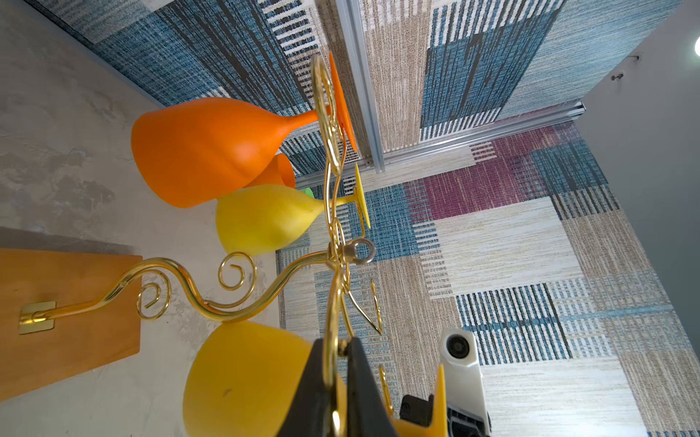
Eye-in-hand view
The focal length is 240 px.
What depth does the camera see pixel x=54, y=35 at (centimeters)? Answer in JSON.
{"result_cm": 31.8}
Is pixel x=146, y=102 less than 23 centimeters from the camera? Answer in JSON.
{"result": false}
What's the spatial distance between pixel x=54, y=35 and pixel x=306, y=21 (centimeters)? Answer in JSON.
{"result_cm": 33.6}
